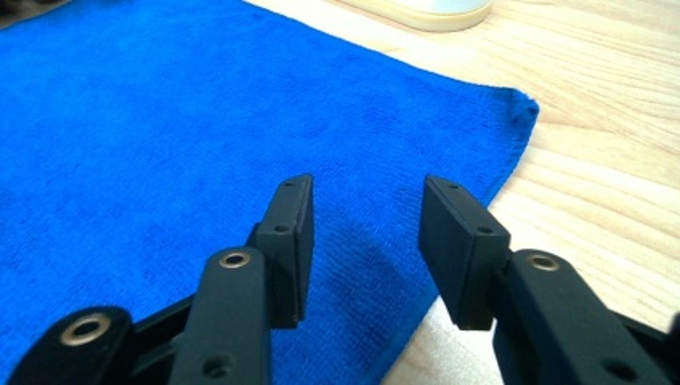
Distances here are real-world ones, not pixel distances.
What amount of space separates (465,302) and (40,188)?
6.92 inches

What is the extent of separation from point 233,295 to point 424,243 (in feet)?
0.213

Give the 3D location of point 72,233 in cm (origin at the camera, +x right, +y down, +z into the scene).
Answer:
(-10.5, 1.6, 13.7)

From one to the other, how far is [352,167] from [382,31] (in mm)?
105

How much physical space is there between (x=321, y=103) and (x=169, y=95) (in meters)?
0.081

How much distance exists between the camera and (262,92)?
180mm

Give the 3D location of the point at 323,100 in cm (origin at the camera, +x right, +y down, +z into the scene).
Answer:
(-0.8, -4.6, 17.5)

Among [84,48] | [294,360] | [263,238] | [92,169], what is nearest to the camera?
[263,238]

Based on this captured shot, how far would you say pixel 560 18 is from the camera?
20.9 cm

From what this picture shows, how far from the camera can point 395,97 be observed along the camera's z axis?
0.174 m

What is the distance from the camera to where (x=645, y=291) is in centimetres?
11.6

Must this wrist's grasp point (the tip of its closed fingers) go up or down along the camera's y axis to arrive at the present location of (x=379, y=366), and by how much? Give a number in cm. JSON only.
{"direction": "down", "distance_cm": 4.7}

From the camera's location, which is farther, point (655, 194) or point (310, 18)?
point (310, 18)

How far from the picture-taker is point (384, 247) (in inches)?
5.11

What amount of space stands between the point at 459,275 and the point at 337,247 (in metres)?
0.060

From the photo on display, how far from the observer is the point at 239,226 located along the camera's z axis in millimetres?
136

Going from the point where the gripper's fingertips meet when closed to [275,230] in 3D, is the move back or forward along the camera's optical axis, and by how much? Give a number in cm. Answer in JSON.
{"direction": "back", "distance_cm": 3.8}

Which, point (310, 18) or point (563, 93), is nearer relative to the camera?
point (563, 93)

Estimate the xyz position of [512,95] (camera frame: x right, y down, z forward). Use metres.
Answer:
(0.080, -0.045, 0.160)

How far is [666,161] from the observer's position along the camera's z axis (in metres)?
0.145

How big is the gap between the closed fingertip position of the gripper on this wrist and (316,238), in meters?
0.028

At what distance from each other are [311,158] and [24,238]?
118 mm

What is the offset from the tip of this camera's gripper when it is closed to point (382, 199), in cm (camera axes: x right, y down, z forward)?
(0.9, -0.4, 2.8)

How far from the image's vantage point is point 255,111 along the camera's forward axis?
6.79 inches

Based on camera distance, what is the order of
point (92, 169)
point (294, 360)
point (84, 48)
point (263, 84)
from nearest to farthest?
1. point (294, 360)
2. point (92, 169)
3. point (263, 84)
4. point (84, 48)

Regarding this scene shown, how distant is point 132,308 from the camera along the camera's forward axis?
0.118 meters

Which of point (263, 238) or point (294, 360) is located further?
point (294, 360)
